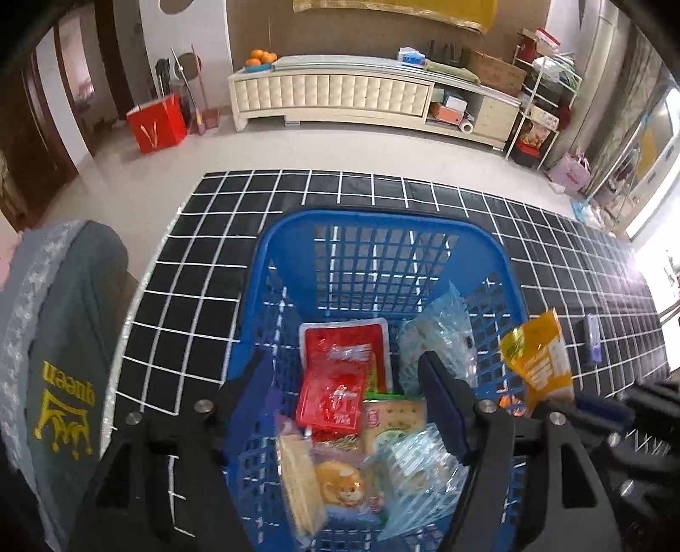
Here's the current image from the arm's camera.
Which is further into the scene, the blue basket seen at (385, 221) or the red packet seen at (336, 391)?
red packet

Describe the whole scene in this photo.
A blue plastic basket holding packaged snacks sits on a table with a black and white grid cloth, with dark robot grippers reaching in from the bottom of the view. One gripper on the right is by a yellow-orange packet. Behind the table is a living room with a long cream cabinet, a shelf rack and a red bag on the floor.

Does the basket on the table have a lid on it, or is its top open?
Its top is open.

